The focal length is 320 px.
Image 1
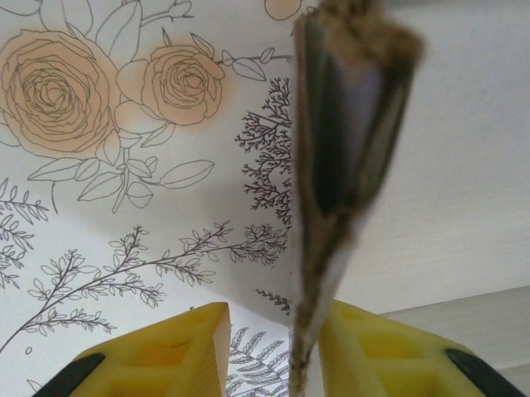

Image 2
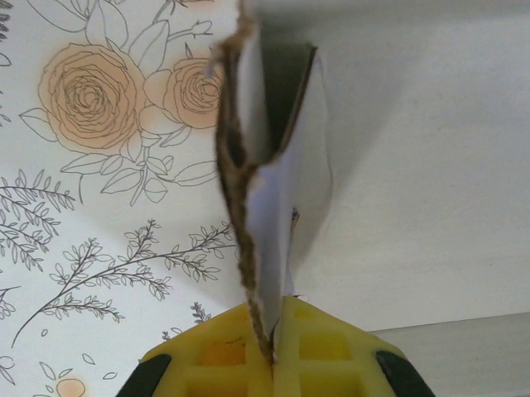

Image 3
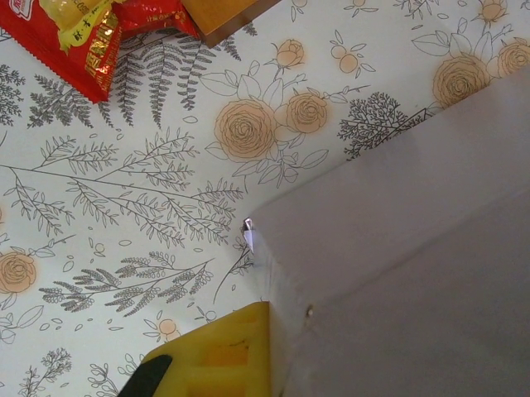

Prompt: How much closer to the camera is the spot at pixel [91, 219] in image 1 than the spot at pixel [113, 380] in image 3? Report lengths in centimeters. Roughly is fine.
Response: 9

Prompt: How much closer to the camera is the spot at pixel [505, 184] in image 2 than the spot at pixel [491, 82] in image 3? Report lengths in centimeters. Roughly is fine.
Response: 9

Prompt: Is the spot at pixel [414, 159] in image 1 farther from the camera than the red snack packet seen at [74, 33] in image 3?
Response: No

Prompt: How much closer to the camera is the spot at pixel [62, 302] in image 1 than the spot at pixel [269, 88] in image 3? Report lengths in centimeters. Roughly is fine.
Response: 8

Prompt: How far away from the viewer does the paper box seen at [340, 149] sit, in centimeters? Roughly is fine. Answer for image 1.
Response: 12

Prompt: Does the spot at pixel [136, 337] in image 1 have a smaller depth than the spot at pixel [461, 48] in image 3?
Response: Yes

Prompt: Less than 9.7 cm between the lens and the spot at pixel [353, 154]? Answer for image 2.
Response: No

